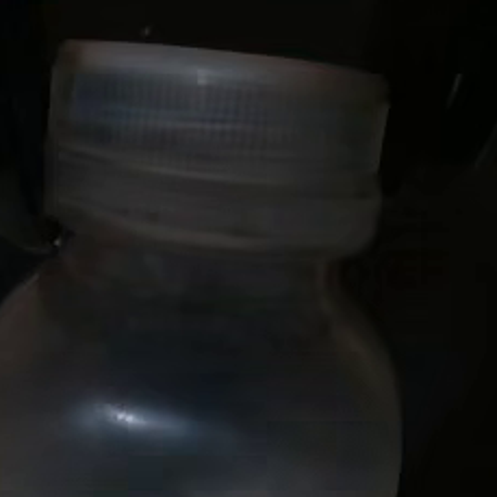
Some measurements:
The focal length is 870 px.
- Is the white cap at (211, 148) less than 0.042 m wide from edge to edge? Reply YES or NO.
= YES
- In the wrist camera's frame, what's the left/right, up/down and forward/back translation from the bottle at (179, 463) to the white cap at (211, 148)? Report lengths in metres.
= 0.002 to the right, 0.030 up, 0.013 back
